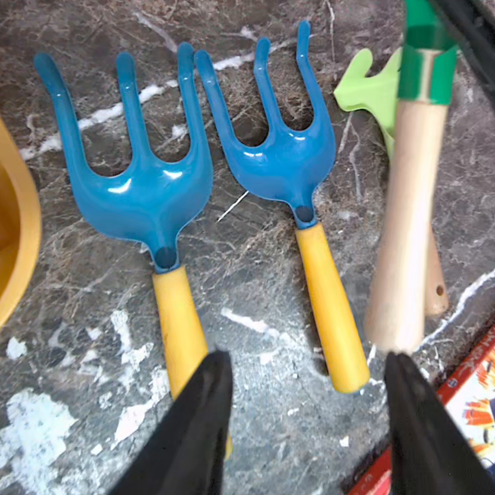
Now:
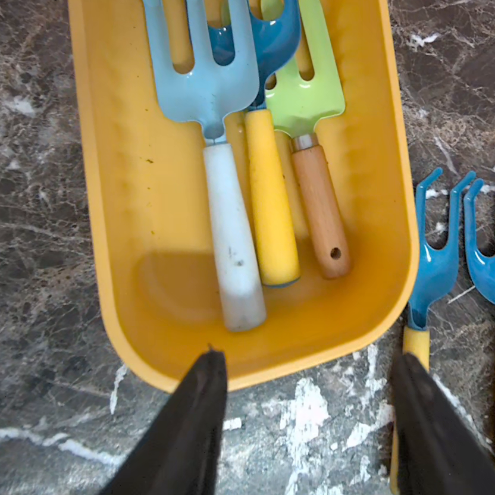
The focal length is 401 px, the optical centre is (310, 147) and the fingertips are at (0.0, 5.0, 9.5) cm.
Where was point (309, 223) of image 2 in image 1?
out of view
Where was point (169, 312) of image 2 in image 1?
out of view
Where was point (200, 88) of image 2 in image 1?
out of view
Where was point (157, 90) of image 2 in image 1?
out of view
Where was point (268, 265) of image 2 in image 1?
out of view
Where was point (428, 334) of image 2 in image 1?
[183, 272]
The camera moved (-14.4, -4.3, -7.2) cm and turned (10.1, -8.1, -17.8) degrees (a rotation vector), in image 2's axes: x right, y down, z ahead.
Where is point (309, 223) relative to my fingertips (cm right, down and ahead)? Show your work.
Match in image 1: out of view, so can't triangulate
Depth ≈ 25.9 cm
Right of the camera ≈ -0.1 cm
Down from the camera ≈ 4.6 cm
From the fingertips = (right, down, depth) - fingertips = (-0.1, 4.6, 25.9) - (0.0, 5.0, 9.5) = (-0.1, -0.4, 16.4) cm
Between the fingers? no
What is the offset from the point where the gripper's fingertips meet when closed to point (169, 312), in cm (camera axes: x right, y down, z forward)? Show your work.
Match in image 1: out of view, so can't triangulate
Depth ≈ 23.7 cm
Right of the camera ≈ -8.3 cm
Down from the camera ≈ 9.1 cm
From the fingertips = (right, down, depth) - fingertips = (-8.3, 9.1, 23.7) - (0.0, 5.0, 9.5) = (-8.3, 4.1, 14.2) cm
Between the fingers? no
